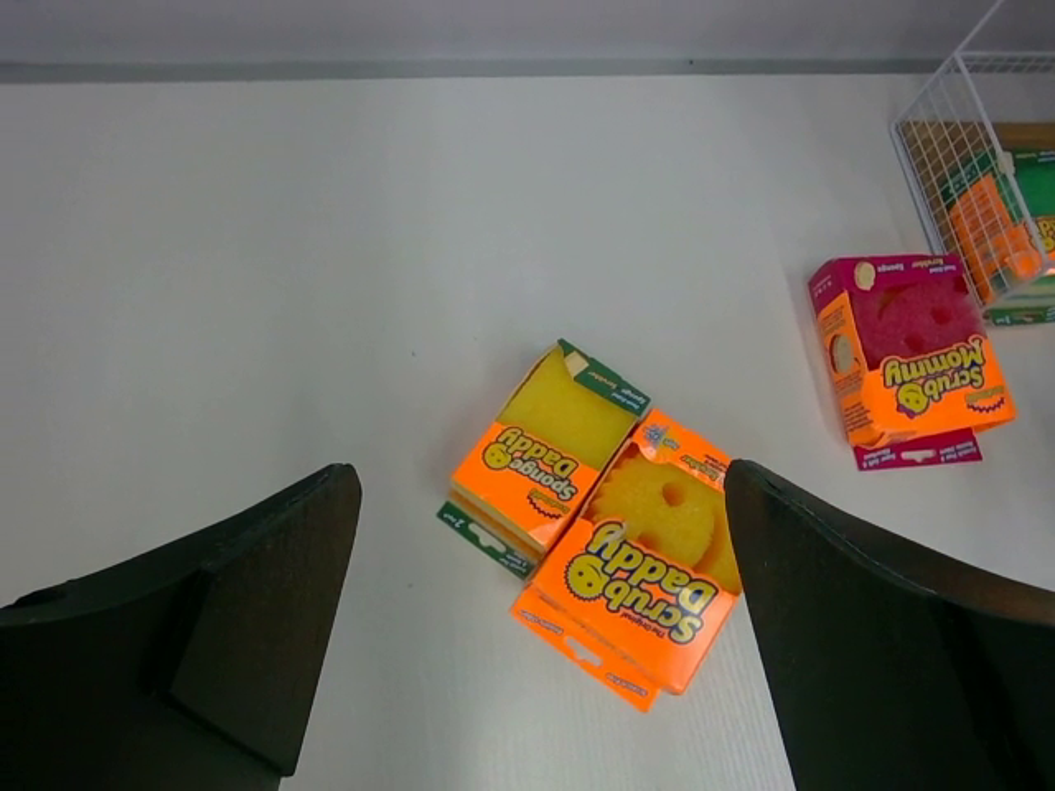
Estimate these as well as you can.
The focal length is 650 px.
Measured side to side, is the smiley-faced orange pack at x=910, y=358 larger than 0.05 m?
=> yep
Which has more distance from the camera: the orange-sleeved yellow sponge pack at x=521, y=485 or the smiley-faced orange pack at x=910, y=358?
=> the smiley-faced orange pack
Longest visible extent of the orange-sleeved yellow sponge pack at x=521, y=485?
=> 0.137 m
Can I get the width of the orange-sleeved yellow sponge pack at x=521, y=485?
=> 0.069 m
Give an estimate of the distance between the smiley-faced orange pack at x=910, y=358 and the orange-sleeved yellow sponge pack at x=521, y=485.
=> 0.288 m
